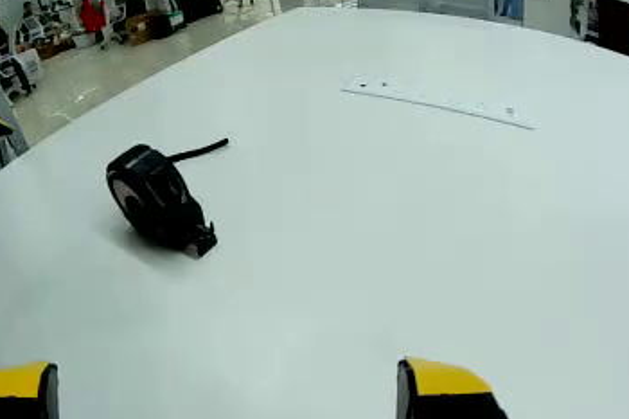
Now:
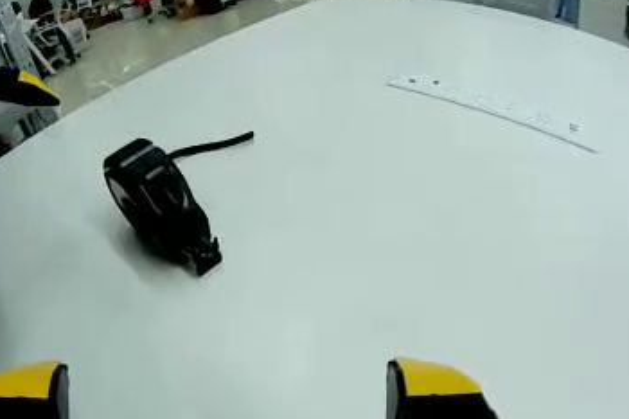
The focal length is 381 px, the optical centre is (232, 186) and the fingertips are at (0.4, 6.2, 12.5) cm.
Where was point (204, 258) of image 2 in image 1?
[202, 240]
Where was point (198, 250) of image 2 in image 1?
[197, 235]
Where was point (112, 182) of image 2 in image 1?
[116, 183]
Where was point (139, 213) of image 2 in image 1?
[143, 208]
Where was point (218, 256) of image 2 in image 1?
[214, 238]
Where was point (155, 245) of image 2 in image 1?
[158, 235]
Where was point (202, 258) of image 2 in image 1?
[201, 240]
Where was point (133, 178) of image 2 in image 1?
[138, 177]
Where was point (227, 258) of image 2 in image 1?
[221, 240]
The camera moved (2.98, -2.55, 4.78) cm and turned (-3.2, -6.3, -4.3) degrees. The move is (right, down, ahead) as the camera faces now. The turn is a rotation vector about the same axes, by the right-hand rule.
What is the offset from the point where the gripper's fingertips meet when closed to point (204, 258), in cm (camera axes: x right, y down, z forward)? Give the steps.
In image 1: (202, 240)
Lens distortion: small
Corrected for the turn = (202, 240) rotated by (3.2, 6.3, 4.3) degrees = (241, 217)
Disparity in y = 217 - 258 = -41 px
Pixels from centre = 217 - 186 = 31 px
Depth = (focal length * move down - pixels from centre * move ahead) / disparity = (381 * (-2.55) - 31 * 4.78) / (-41) = (-971.55 - 148.18) / (-41) = -1119.73 / (-41) = 27.3 cm
Right of the camera = (x - centre x) * depth / focal length = (204 - 232) * 27.3 / 381 = -2.0 cm
Down from the camera = (y - centre y) * depth / focal length = (258 - 186) * 27.3 / 381 = 5.2 cm
From the fingertips = (right, down, depth) - fingertips = (-2.0, 5.2, 27.3) - (0.4, 6.2, 12.5) = (-2.4, -1.0, 14.8) cm
Is that point where the fingertips would close? no
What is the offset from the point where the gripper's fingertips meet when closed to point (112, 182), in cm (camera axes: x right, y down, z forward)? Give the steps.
In image 1: (116, 183)
Lens distortion: small
Corrected for the turn = (116, 183) rotated by (3.2, 6.3, 4.3) degrees = (162, 155)
Disparity in x = 162 - 112 = 50 px
Pixels from centre = 162 - 232 = -70 px
Depth = (focal length * move right - pixels from centre * move ahead) / disparity = (381 * 2.98 - (-70) * 4.78) / 50 = (1135.38 - (-334.6)) / 50 = 1469.98 / 50 = 29.4 cm
Right of the camera ≈ -9.6 cm
Down from the camera ≈ -0.3 cm
From the fingertips = (right, down, depth) - fingertips = (-9.6, -0.3, 29.4) - (0.4, 6.2, 12.5) = (-10.0, -6.5, 16.9) cm
Is that point where the fingertips would close? no
